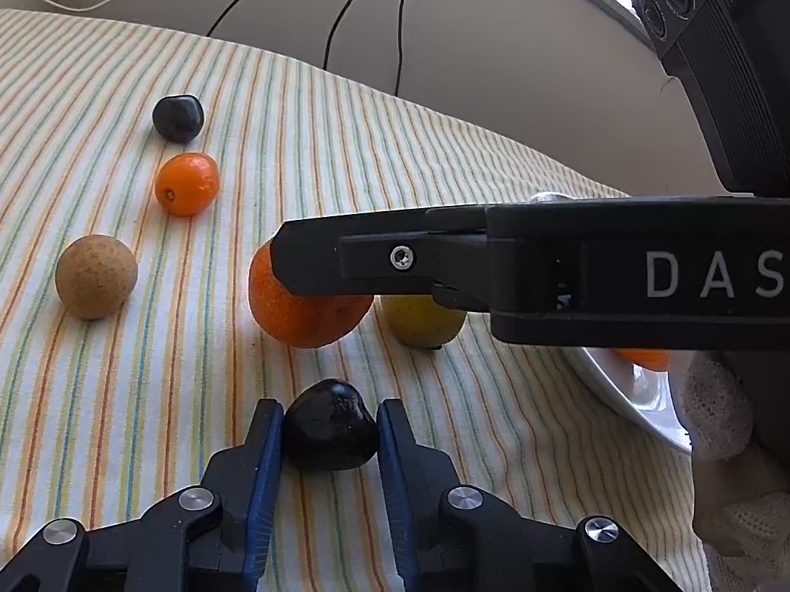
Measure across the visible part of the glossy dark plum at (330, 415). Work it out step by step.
Physical span ≈ 2.5 cm
Endpoints: (330, 379), (330, 471)
Apparent span = 471 - 379 = 92 px
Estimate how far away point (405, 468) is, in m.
0.089
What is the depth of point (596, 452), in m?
0.164
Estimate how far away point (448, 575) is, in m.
0.065
